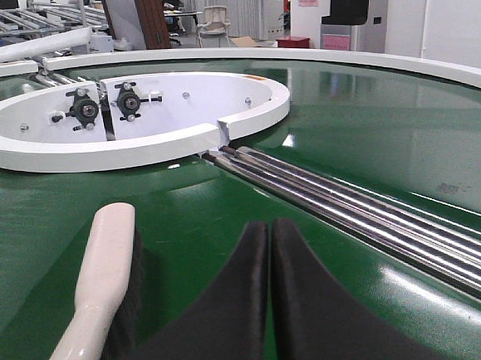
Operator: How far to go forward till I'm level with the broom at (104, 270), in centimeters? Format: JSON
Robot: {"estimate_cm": 15.7}
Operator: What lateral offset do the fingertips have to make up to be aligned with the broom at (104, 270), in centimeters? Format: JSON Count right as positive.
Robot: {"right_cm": -12.0}
